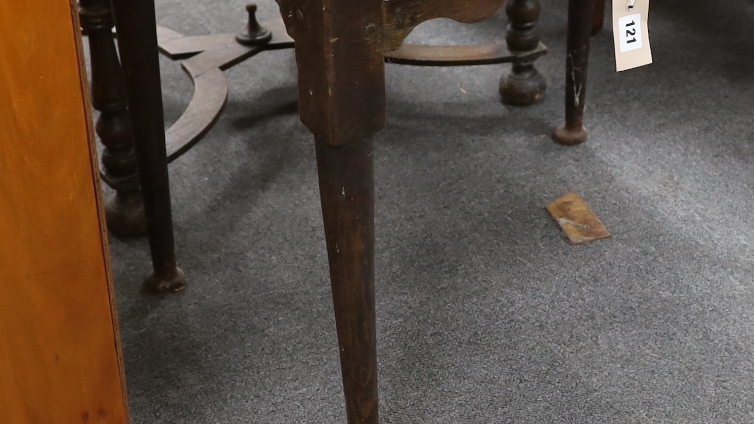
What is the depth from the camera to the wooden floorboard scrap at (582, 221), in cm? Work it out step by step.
Edge pixels: (561, 196), (594, 240)
True span across the view ≈ 8.0 cm
Apparent span = √((594 - 561)² + (240 - 196)²) = 55 px
Focal length ≈ 1240 px
Distance = focal length · true span / apparent span = 1240 · 8.0 / 55 = 180.4 cm
